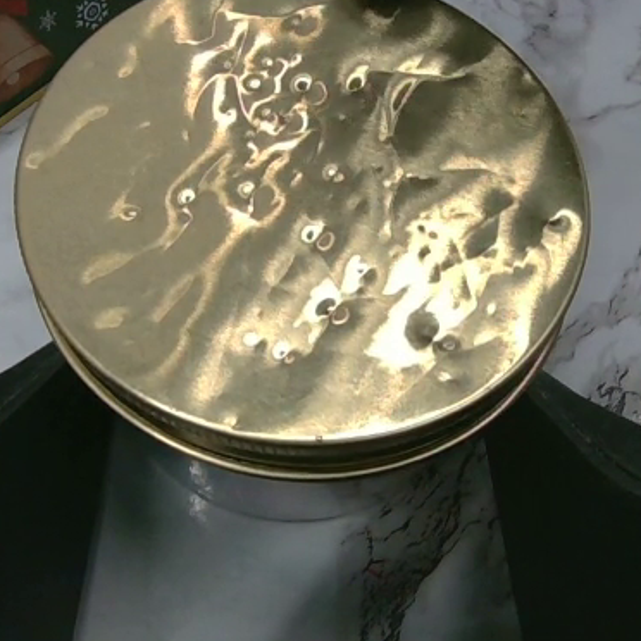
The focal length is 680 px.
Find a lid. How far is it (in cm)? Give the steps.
Position in the image: (302, 199)
Edge pixels: (46, 93), (550, 345)
Size in pixels = √((550 − 46)² + (345 − 93)²) = 563 px
True size ≈ 7.9 cm
Depth = focal length × true size / size in pixels = 680 × 7.9 / 563 = 9.5 cm
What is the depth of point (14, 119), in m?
0.180
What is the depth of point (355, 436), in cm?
8.0
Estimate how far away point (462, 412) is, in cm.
8.3
